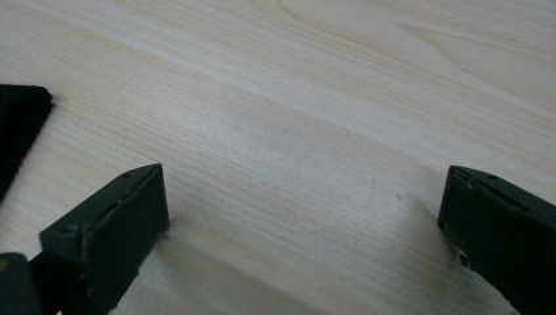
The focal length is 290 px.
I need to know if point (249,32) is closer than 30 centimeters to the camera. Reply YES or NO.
YES
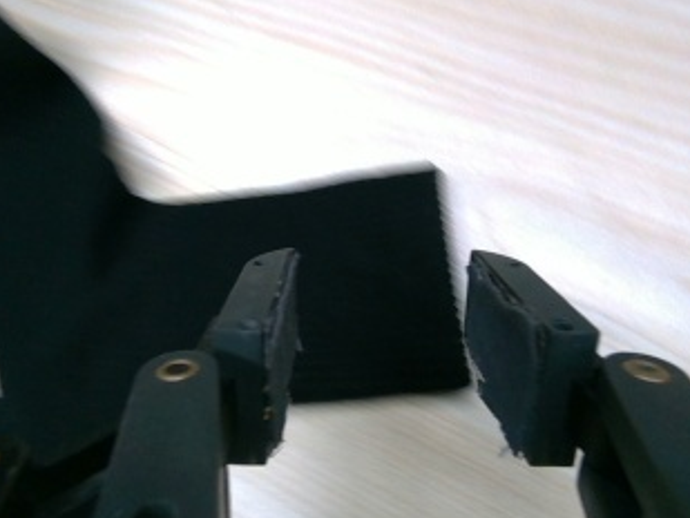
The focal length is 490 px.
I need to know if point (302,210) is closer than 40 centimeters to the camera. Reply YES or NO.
YES
